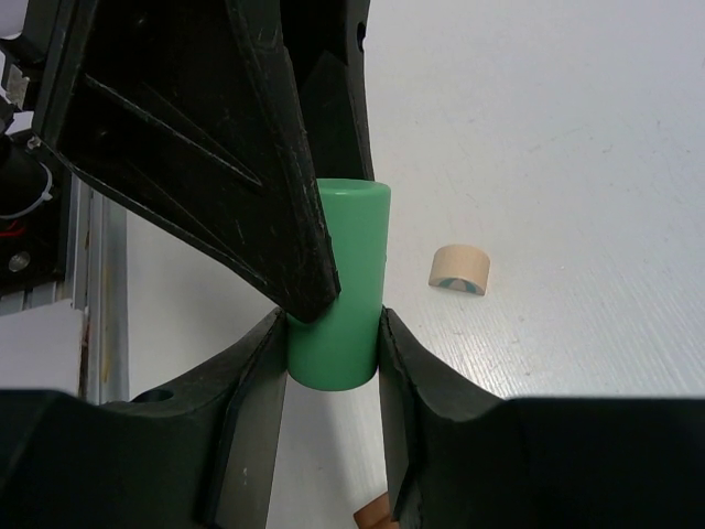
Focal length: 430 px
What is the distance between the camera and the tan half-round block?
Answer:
32.2 centimetres.
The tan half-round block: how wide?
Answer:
4.2 centimetres.
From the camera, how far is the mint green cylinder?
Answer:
11.7 centimetres.
